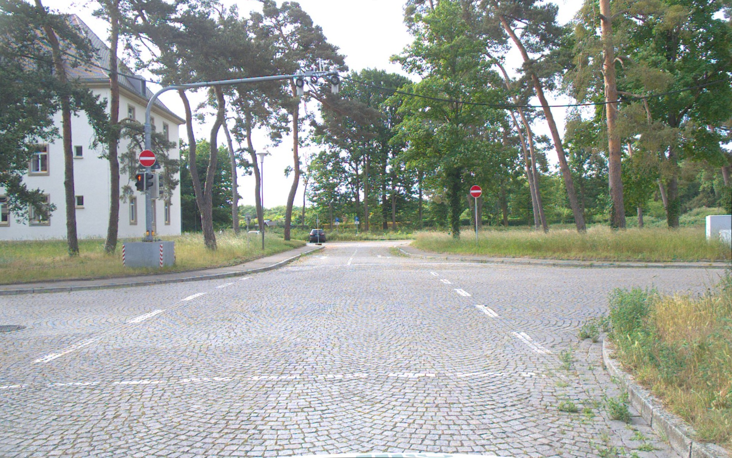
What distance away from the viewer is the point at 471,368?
6625 mm

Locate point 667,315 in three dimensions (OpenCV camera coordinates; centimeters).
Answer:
(353, 103, 736)

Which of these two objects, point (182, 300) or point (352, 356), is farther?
point (182, 300)

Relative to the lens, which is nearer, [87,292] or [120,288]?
[87,292]

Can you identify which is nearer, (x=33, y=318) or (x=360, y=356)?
(x=360, y=356)

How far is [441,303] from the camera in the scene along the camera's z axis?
474 inches

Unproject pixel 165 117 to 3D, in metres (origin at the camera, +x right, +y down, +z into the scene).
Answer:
(-19.28, -9.60, 57.49)

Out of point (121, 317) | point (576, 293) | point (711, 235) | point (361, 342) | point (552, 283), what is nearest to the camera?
point (361, 342)

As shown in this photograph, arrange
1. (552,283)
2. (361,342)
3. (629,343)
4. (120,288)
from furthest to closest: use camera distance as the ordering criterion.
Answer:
(120,288) > (552,283) > (361,342) > (629,343)

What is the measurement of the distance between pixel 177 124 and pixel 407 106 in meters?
34.2

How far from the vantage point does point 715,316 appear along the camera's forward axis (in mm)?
6750

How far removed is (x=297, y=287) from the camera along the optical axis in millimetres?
15601

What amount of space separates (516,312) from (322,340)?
3.91 metres

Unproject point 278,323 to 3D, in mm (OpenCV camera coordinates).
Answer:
(-1512, 1506, 9976)

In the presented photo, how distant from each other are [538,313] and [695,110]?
3245 cm

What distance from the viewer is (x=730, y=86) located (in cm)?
3554

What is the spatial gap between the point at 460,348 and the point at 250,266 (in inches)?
750

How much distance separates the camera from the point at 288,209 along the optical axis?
171 feet

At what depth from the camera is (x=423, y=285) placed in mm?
15707

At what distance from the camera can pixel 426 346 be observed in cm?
786

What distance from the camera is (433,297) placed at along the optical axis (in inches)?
514

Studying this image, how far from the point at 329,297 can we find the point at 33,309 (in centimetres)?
609

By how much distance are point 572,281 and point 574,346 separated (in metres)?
8.58
